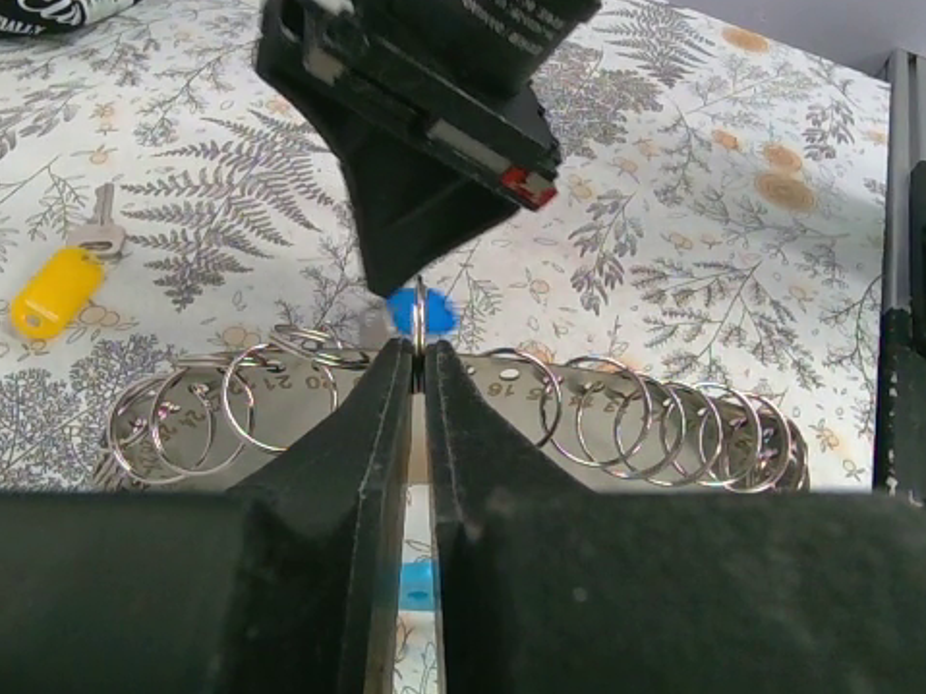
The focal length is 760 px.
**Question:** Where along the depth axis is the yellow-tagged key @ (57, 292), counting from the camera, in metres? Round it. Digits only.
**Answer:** 0.31

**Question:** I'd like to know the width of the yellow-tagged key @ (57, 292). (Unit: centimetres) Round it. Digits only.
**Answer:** 2

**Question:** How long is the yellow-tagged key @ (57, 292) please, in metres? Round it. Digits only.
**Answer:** 0.05

